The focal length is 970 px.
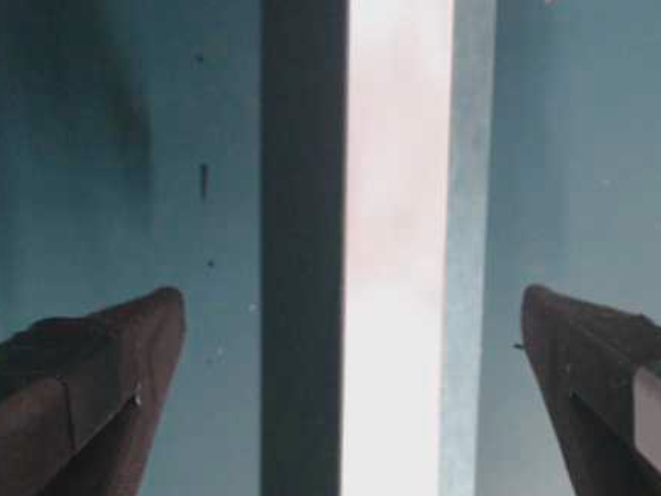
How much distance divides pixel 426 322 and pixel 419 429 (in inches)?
0.91

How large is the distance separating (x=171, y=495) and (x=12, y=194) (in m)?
0.072

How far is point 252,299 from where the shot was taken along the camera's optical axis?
0.661ft

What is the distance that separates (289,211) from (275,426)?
4.6 centimetres

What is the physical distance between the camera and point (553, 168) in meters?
0.198

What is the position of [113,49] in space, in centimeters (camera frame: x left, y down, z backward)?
(4.3, -3.9, -19.4)

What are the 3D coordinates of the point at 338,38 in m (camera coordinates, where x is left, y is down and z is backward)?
(-0.002, -0.041, -0.192)

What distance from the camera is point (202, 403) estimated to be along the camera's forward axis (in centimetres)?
20.5

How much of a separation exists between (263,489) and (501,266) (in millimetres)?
70

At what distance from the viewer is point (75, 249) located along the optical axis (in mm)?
201

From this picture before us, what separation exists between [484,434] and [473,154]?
0.059 m

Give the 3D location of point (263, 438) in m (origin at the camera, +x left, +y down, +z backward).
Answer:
(0.014, 0.041, -0.206)

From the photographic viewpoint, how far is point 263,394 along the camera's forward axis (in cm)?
20.5

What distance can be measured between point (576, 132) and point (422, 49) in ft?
0.117

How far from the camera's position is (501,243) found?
0.656 feet

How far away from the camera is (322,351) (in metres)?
0.203

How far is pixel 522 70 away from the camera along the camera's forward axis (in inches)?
7.65

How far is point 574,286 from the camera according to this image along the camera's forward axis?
201 mm
